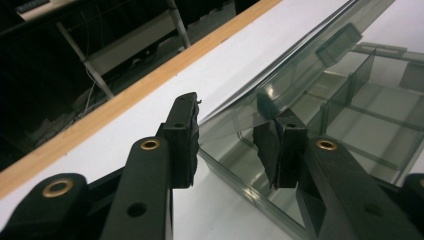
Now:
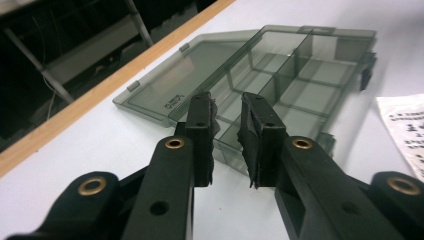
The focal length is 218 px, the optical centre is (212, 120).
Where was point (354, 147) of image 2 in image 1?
out of view
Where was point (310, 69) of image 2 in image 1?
[366, 96]
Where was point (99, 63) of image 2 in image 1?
[136, 56]
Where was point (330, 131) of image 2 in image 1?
hidden
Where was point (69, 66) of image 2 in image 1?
[109, 58]
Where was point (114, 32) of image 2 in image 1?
[152, 27]
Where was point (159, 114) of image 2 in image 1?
hidden
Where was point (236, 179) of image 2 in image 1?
[265, 229]
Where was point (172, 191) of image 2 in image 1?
on the gripper
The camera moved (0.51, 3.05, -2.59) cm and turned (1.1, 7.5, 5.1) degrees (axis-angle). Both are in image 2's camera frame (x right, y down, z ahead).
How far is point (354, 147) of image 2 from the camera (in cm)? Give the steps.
Match in image 1: out of view, so can't triangulate
Depth ~ 18.8 cm
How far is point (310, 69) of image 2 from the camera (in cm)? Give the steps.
Match in image 1: (366, 96)
Lens distortion: small
With the camera's turn undone = (366, 96) rotated by (-1.1, -7.5, -5.1) degrees = (324, 91)
Disparity in y = 91 - 69 = 22 px
Pixels from centre = 91 - 120 = -29 px
Depth = (focal length * move down - pixels from centre * move ahead) / disparity = (218 * 3.05 - (-29) * (-2.59)) / 22 = (664.9 - 75.11) / 22 = 589.79 / 22 = 26.8 cm
